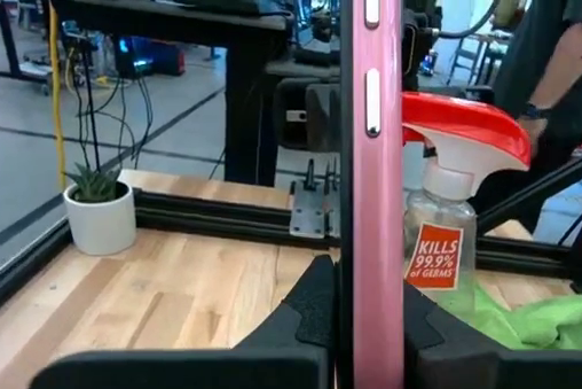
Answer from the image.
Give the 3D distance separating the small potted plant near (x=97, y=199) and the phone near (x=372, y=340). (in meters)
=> 0.479 m
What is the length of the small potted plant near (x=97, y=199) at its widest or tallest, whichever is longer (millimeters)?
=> 107 mm
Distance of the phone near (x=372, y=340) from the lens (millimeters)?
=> 60 mm
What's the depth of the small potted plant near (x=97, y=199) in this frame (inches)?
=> 17.7 in
